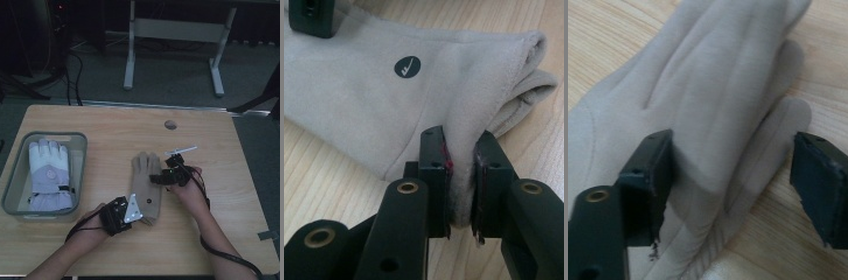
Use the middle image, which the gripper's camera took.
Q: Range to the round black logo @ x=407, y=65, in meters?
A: Its depth is about 0.138 meters.
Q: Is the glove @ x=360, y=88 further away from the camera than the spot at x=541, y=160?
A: Yes.
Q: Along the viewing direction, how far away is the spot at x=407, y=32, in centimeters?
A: Looks like 15.2 centimeters.
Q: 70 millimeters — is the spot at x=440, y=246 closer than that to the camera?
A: No.
